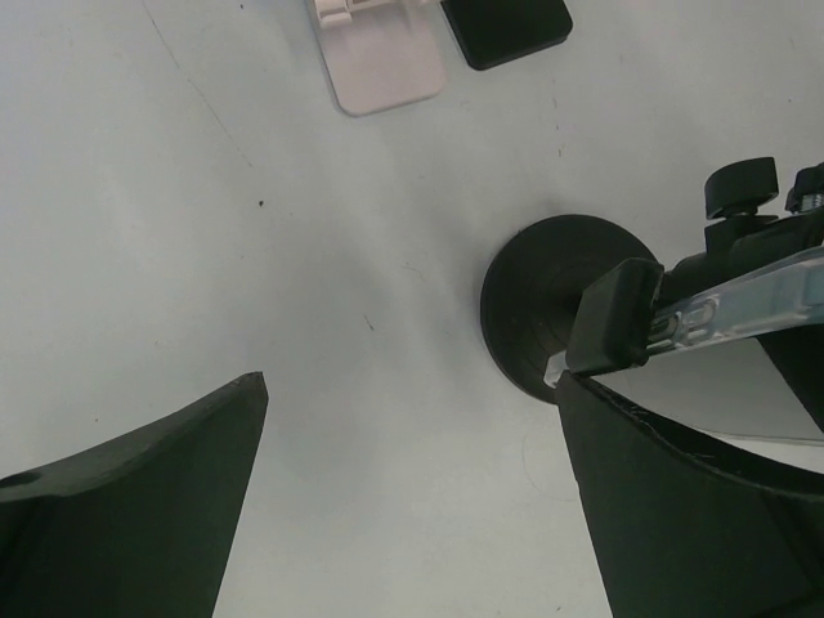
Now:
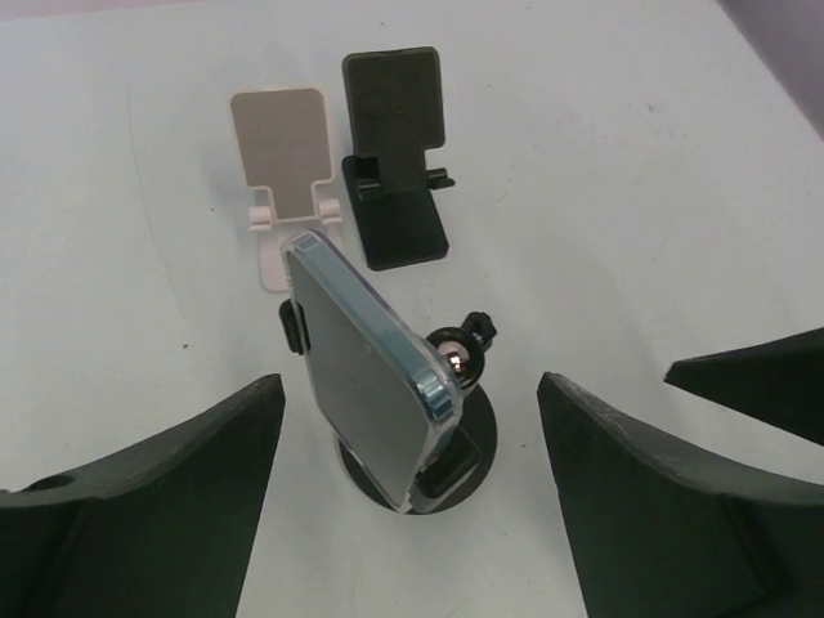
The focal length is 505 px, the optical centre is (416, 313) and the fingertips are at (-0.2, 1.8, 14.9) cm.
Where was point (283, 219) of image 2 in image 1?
[360, 4]
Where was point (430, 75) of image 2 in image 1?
out of view
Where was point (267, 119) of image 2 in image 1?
out of view
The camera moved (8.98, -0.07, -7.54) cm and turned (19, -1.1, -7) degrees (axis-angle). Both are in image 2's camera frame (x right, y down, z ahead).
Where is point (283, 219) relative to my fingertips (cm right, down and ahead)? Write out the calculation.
Same point in image 1: (360, 4)
Lens distortion: small
Without the rotation = (360, 4) rotated by (-19, 1.1, 7) degrees = (400, 198)
Disparity in x = 400 - 283 = 117 px
Pixels from centre = 400 - 416 = -16 px
Depth = (focal length * move right - pixels from centre * move ahead) / disparity = (505 * 8.98 - (-16) * (-7.54)) / 117 = (4534.9 - 120.64) / 117 = 4414.26 / 117 = 37.7 cm
Right of the camera = (x - centre x) * depth / focal length = (283 - 416) * 37.7 / 505 = -9.9 cm
Down from the camera = (y - centre y) * depth / focal length = (219 - 313) * 37.7 / 505 = -7.0 cm
Offset = (right, down, depth) - fingertips = (-9.9, -7.0, 37.7) - (-0.2, 1.8, 14.9) = (-9.7, -8.8, 22.8) cm
Between the fingers? no
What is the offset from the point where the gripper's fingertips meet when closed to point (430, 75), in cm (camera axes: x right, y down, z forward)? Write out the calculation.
Same point in image 1: out of view, so can't triangulate
Depth ~ 34.6 cm
Right of the camera = (x - centre x) * depth / focal length = (430 - 416) * 34.6 / 505 = 1.0 cm
Down from the camera = (y - centre y) * depth / focal length = (75 - 313) * 34.6 / 505 = -16.3 cm
Offset = (right, down, depth) - fingertips = (1.0, -16.3, 34.6) - (-0.2, 1.8, 14.9) = (1.2, -18.1, 19.7) cm
Between the fingers? no
